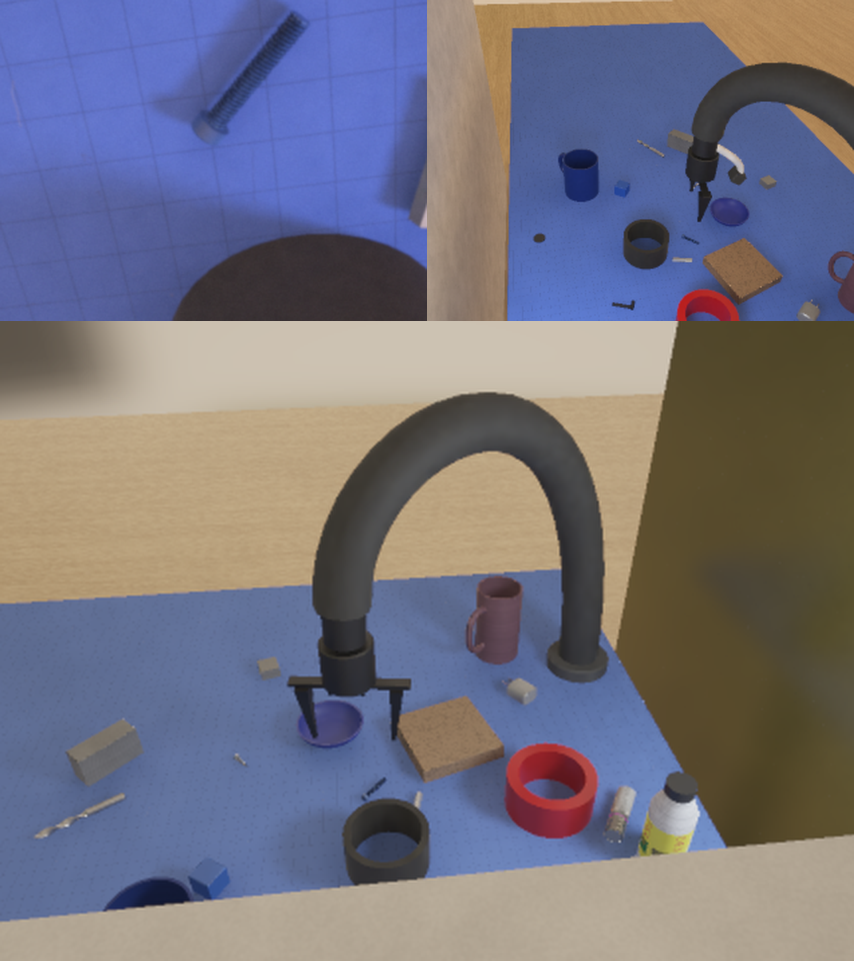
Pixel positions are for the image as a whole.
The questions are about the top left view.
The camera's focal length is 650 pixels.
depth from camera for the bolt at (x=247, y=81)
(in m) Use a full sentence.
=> From the viewpoint of this photo, the bolt at (x=247, y=81) is 0.160 metres away.
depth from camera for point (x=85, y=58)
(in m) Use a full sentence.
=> From the viewpoint of this photo, point (x=85, y=58) is 0.161 metres away.
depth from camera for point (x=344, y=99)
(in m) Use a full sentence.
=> From the viewpoint of this photo, point (x=344, y=99) is 0.172 metres away.
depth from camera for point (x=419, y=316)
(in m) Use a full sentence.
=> From the viewpoint of this photo, point (x=419, y=316) is 0.174 metres away.
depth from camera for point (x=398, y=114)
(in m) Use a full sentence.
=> From the viewpoint of this photo, point (x=398, y=114) is 0.175 metres away.
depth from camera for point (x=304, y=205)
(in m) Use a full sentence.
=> From the viewpoint of this photo, point (x=304, y=205) is 0.189 metres away.
